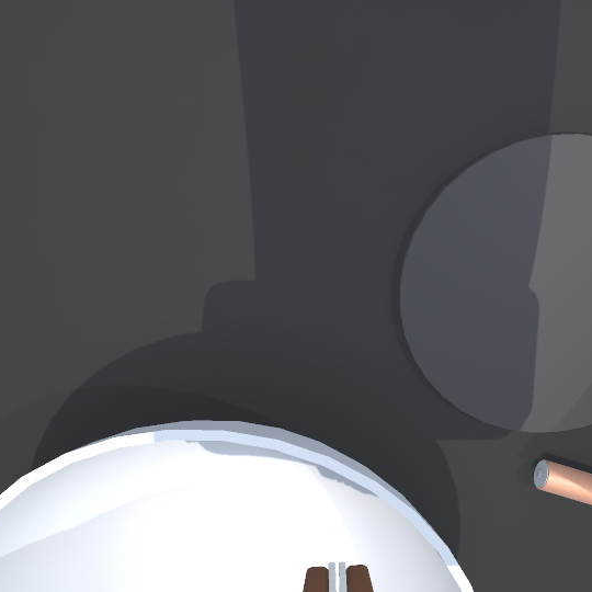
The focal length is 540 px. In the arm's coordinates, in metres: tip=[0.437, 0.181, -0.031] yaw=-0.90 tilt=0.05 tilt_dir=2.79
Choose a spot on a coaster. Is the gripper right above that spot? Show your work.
Coaster: at (554, 283)
Going straight down, the gripper lands at: (340, 481)
Error right in the picture ≈ 0.071 m
Error up in the picture ≈ 0.065 m
Picture right, in the arm's axes = (cos(yaw), sin(yaw)) = (cos(-0.90), sin(-0.90)) = (0.622, -0.783)
Picture up, in the arm's axes = (-sin(yaw), cos(yaw)) = (0.783, 0.622)
Move = error right × picture right + error up × picture up = 0.071 × (0.622, -0.783) + 0.065 × (0.783, 0.622) = (0.095, -0.015) m
New position = tip + move = (0.437, 0.181) + (0.095, -0.015) = (0.532, 0.166) m
Distance to move = √(0.095² + (-0.015)²) = 0.096 m
Lined up (within 0.02 m)? 0.096 ≥ 0.02, so no
